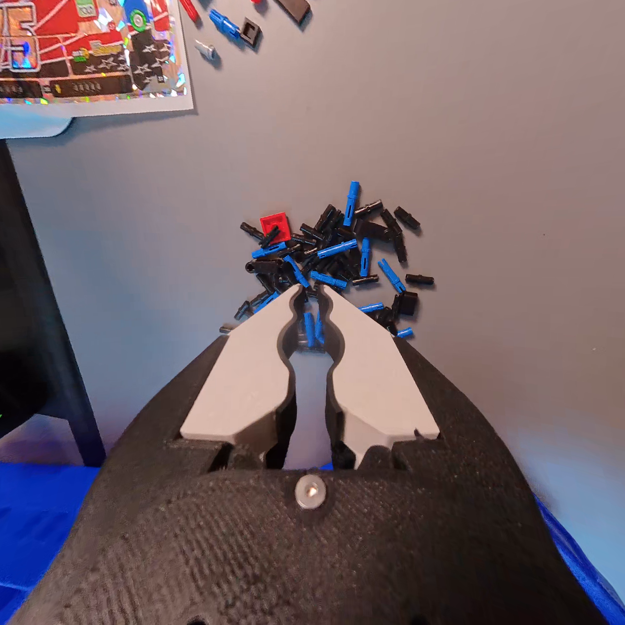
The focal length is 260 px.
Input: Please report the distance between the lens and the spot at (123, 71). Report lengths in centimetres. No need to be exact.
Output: 14 centimetres
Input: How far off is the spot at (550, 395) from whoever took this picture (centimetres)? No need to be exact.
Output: 18 centimetres
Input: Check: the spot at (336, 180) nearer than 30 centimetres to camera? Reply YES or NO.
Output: YES
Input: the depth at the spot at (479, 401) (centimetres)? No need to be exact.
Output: 19 centimetres
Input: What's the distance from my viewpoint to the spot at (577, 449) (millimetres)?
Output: 193 millimetres
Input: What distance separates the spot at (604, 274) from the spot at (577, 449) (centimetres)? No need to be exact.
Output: 13 centimetres
